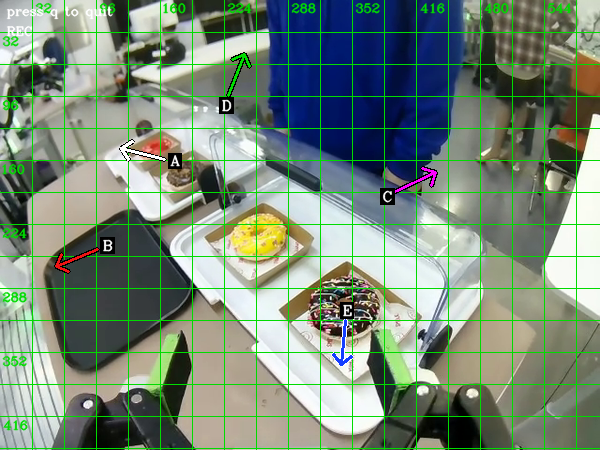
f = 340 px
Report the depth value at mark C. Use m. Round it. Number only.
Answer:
2.15
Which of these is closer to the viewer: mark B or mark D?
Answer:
mark B
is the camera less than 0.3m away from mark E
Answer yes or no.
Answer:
No.
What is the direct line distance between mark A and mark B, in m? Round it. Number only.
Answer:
0.46
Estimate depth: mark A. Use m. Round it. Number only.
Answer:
0.91
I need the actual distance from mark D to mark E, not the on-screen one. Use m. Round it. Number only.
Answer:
1.79
